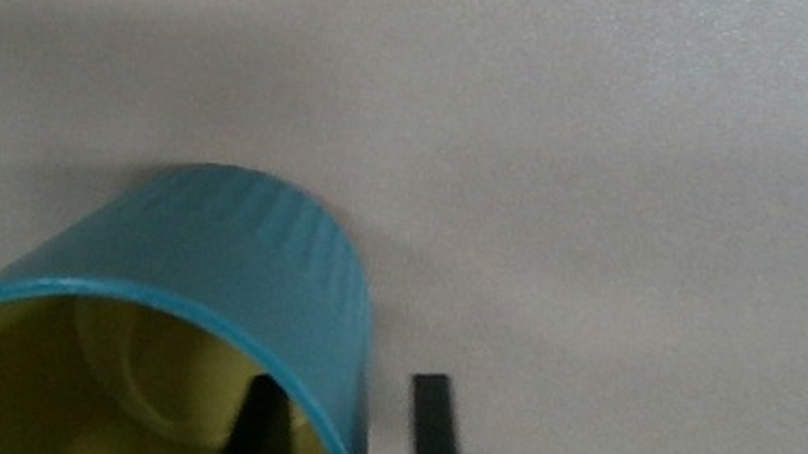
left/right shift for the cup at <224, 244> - Left: 0.8 inches.
